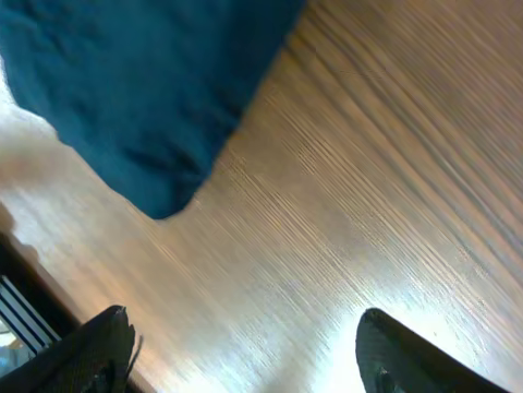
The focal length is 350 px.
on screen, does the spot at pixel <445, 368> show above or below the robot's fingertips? below
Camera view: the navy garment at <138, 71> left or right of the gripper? left
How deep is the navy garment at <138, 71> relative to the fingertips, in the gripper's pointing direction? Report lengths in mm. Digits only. 178
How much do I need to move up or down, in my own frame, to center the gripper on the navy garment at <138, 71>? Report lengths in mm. up: 48
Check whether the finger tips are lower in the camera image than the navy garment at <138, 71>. yes
